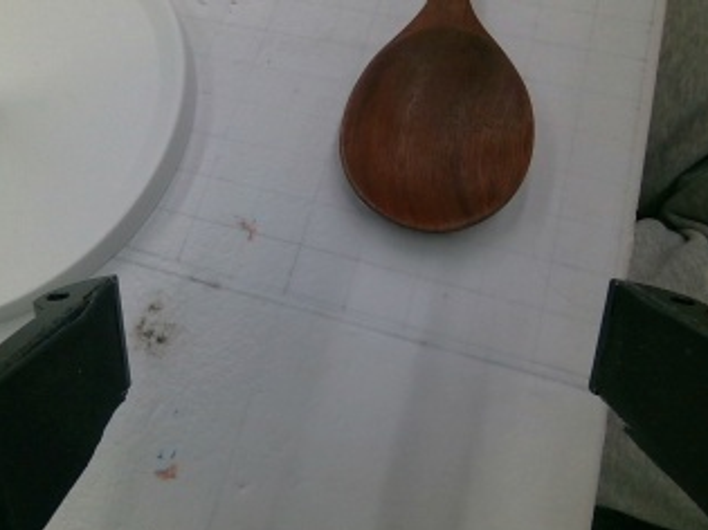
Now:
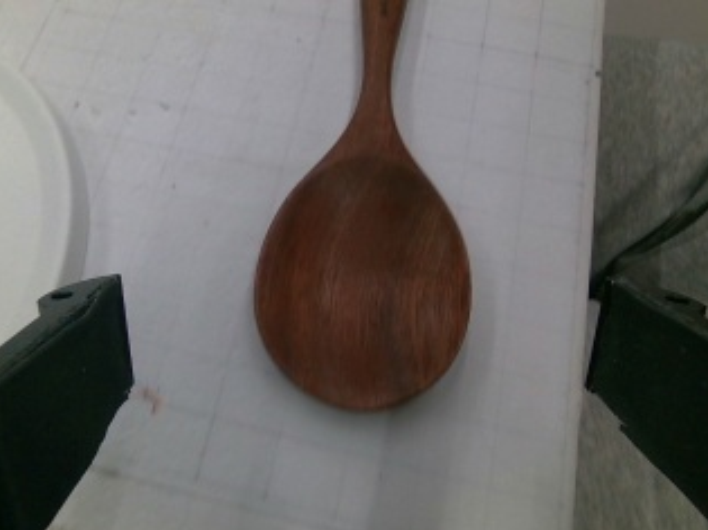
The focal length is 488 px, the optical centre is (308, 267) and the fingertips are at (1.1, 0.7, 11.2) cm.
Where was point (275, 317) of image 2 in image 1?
[358, 159]
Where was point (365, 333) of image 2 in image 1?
[435, 175]
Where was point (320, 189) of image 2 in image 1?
[400, 55]
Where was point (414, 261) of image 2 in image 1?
[482, 117]
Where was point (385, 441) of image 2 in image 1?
[451, 268]
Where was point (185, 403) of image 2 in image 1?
[276, 233]
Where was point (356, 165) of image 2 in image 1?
[432, 35]
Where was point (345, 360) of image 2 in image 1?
[417, 195]
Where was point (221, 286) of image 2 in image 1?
[309, 141]
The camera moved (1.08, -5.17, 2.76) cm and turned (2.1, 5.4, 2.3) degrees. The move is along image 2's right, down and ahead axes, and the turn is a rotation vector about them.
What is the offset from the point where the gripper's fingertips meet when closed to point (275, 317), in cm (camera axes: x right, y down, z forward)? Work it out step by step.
Same point in image 1: (358, 159)
Lens distortion: small
Without the rotation = (358, 159) rotated by (-2.1, -5.4, -2.3) degrees = (308, 177)
Shift in y = 177 - 317 = -140 px
Pixels from centre = 177 - 267 = -90 px
Depth = (focal length * move down - pixels from centre * move ahead) / shift = (488 * (-5.17) - (-90) * 2.76) / (-140) = (-2522.96 - (-248.4)) / (-140) = -2274.56 / (-140) = 16.2 cm
Right of the camera = (x - centre x) * depth / focal length = (275 - 308) * 16.2 / 488 = -1.1 cm
Down from the camera = (y - centre y) * depth / focal length = (317 - 267) * 16.2 / 488 = 1.7 cm
From the fingertips = (right, down, depth) - fingertips = (-1.1, 1.7, 16.2) - (1.1, 0.7, 11.2) = (-2.2, 1.0, 5.0) cm
Would the fingertips close on that exact spot? no
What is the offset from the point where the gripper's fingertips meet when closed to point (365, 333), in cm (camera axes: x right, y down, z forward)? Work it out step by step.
Same point in image 1: (435, 175)
Lens distortion: small
Without the rotation = (435, 175) rotated by (-2.1, -5.4, -2.3) degrees = (383, 191)
Shift in y = 191 - 333 = -142 px
Pixels from centre = 191 - 267 = -76 px
Depth = (focal length * move down - pixels from centre * move ahead) / shift = (488 * (-5.17) - (-76) * 2.76) / (-142) = (-2522.96 - (-209.76)) / (-142) = -2313.2 / (-142) = 16.3 cm
Right of the camera = (x - centre x) * depth / focal length = (365 - 308) * 16.3 / 488 = 1.9 cm
Down from the camera = (y - centre y) * depth / focal length = (333 - 267) * 16.3 / 488 = 2.2 cm
From the fingertips = (right, down, depth) - fingertips = (1.9, 2.2, 16.3) - (1.1, 0.7, 11.2) = (0.8, 1.5, 5.1) cm
Would the fingertips close on that exact spot? no
